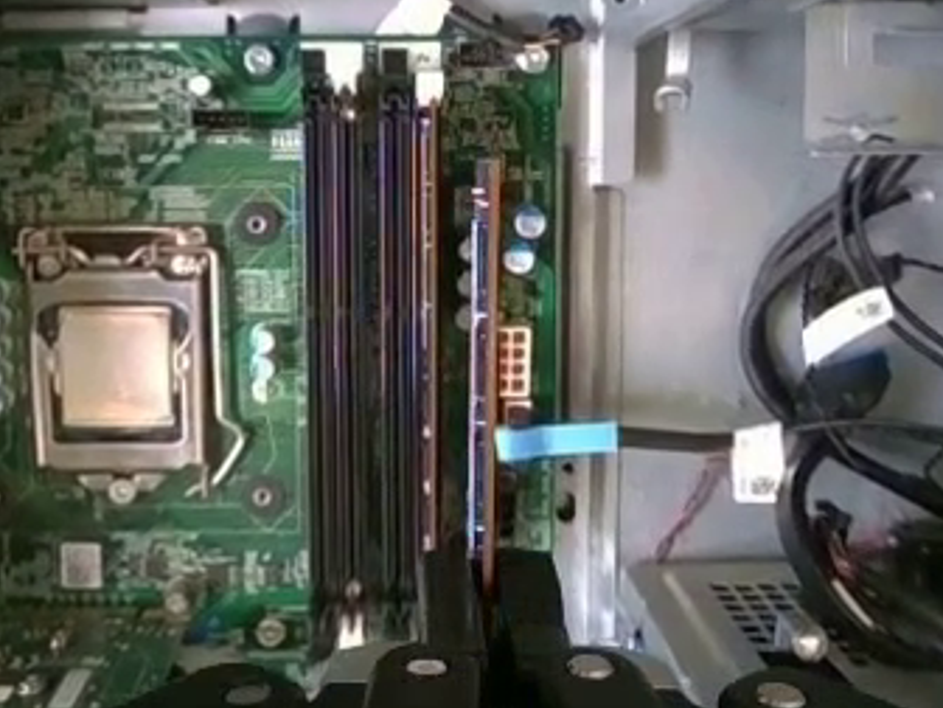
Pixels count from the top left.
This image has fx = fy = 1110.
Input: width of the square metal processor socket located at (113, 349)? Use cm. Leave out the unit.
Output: 3.2
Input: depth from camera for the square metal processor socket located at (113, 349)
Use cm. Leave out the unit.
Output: 29.7
